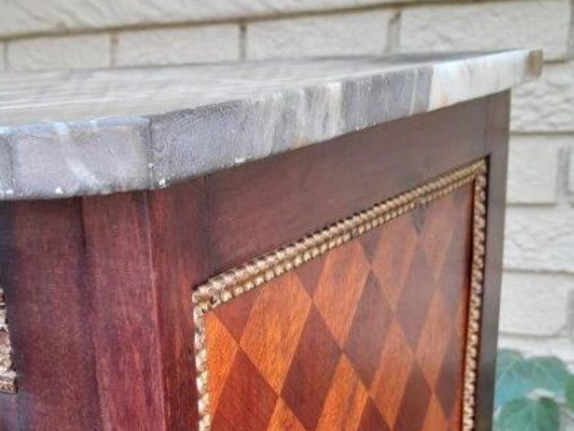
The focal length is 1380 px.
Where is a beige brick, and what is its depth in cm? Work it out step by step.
Location: (489, 26)
Opposite edges: (401, 27), (569, 25)
Span in pixels = √((569 - 401)² + (27 - 25)²) = 168 px
Physical span ≈ 19.4 cm
Depth = focal length × physical span / span in pixels = 1380 × 19.4 / 168 = 159.4 cm
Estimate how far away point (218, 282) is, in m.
0.856
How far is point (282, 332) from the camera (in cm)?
92.7
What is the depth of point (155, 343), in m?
0.822
